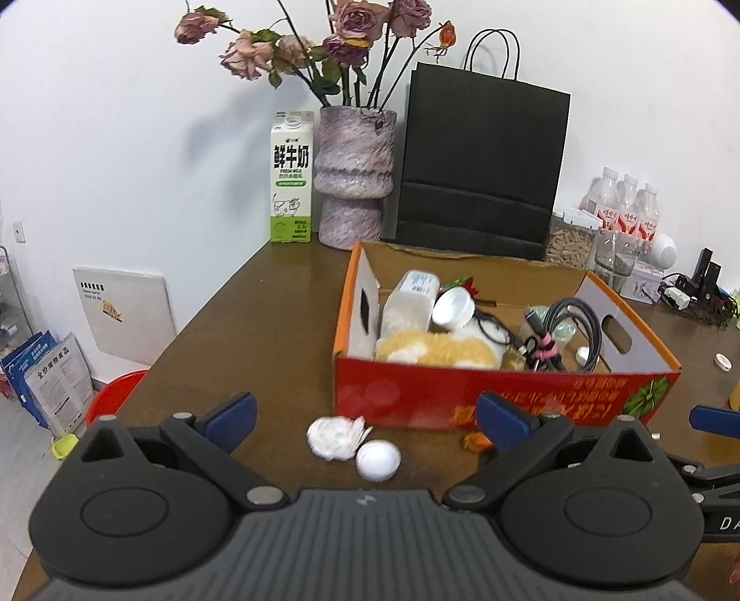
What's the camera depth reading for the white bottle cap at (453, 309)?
31.3 cm
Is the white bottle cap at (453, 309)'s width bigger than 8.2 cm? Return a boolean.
False
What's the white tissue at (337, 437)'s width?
4.2 cm
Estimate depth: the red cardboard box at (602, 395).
23.4 cm
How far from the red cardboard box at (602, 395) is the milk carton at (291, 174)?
53.9 cm
